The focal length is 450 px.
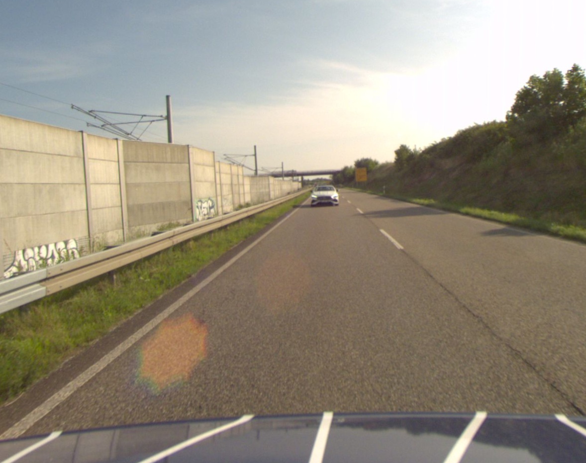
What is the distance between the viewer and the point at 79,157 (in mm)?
17682

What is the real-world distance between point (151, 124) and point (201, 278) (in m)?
23.2

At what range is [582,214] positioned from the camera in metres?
14.8

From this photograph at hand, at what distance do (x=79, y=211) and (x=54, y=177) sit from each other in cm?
187

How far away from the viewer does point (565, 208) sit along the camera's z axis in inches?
645

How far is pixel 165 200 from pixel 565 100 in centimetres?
2420

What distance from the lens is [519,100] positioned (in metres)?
26.6

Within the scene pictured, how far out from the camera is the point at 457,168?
39561 mm

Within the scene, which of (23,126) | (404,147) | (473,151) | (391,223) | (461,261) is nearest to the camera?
(461,261)

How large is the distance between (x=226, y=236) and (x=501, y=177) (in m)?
19.2

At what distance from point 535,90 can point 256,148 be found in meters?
42.5

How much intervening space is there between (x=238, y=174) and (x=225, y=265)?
39282 millimetres

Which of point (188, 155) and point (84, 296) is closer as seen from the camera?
point (84, 296)

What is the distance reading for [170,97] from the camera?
28111 mm

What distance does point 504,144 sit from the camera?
3203cm

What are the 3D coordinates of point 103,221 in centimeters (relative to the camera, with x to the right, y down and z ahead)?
(-771, -52, 1937)

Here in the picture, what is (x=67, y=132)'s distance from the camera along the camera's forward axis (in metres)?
16.9

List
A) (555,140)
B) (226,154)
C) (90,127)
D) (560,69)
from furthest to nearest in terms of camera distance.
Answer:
(226,154)
(90,127)
(560,69)
(555,140)

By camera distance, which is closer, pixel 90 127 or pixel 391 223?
pixel 391 223

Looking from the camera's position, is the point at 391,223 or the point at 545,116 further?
the point at 545,116

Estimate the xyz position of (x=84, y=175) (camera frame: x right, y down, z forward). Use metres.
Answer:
(-7.94, -2.22, 18.05)

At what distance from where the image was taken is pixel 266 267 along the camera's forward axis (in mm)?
9402

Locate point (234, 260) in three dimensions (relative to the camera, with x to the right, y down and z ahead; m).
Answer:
(-1.28, 0.61, 10.48)
